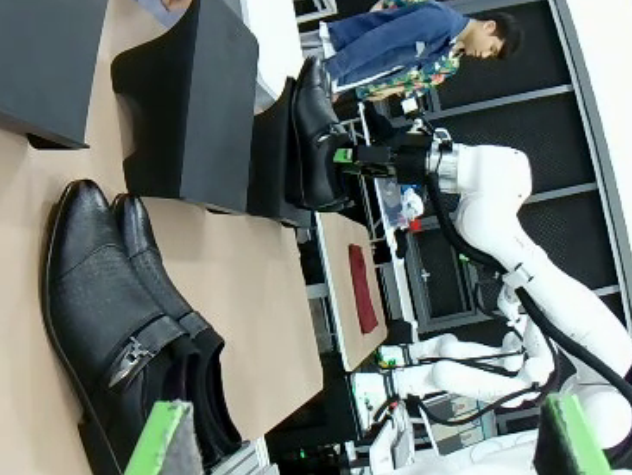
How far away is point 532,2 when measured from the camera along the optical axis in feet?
16.25

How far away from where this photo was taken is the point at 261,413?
0.90 m

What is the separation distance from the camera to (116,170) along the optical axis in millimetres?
636

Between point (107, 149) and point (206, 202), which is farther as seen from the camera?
point (206, 202)

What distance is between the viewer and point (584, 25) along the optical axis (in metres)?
4.68

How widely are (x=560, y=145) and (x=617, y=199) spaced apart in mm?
642

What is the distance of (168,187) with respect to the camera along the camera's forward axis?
2.107 ft

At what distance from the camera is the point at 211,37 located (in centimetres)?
68.3

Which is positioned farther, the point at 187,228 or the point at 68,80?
the point at 187,228

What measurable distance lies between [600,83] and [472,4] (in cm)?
134.6

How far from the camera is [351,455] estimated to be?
233.3cm

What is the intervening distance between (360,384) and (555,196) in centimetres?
322.1

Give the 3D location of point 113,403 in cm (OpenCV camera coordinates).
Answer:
(-15.8, 12.6, 45.5)

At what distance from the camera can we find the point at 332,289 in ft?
7.29

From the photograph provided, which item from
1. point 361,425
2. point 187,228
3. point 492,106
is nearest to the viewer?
point 187,228

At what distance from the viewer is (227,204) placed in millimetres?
766

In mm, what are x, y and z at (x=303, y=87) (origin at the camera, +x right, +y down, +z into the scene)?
(-24, -255, 1047)

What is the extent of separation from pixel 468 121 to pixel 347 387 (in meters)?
3.38

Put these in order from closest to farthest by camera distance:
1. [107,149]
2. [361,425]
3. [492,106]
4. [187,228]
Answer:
[107,149] → [187,228] → [361,425] → [492,106]

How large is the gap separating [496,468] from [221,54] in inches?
30.78

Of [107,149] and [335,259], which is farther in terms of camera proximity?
[335,259]

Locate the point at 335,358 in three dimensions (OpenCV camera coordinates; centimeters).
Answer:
(6.6, 42.2, 216.1)

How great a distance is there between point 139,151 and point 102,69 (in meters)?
0.10
